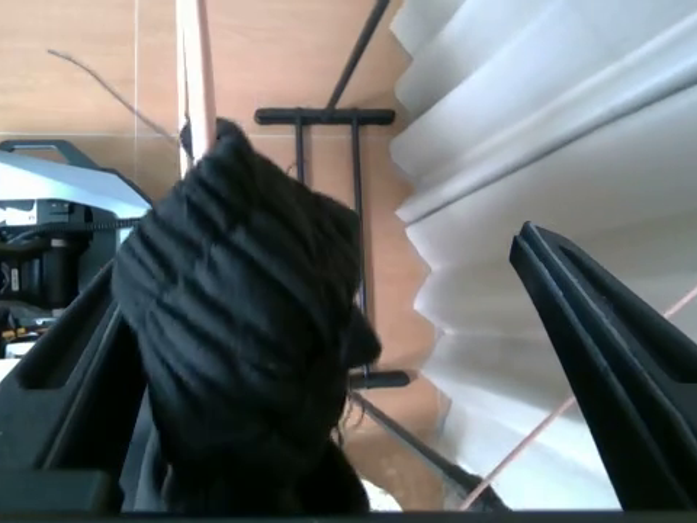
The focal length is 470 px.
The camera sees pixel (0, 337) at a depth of 35.7 inches.
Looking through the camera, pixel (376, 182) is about 54.0 inches away.
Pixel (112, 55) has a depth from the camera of 45.7 inches.
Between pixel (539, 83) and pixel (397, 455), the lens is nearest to pixel (539, 83).
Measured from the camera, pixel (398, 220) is 54.2 inches away.
